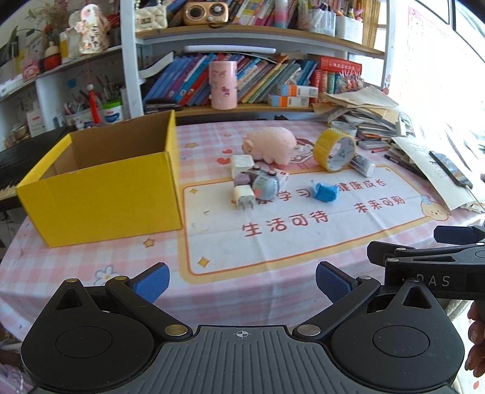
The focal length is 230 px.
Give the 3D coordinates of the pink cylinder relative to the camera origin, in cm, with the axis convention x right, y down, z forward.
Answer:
(-6.3, -40.0, 61.3)
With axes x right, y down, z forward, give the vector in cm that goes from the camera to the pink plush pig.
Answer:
(4.8, -12.4, 42.5)
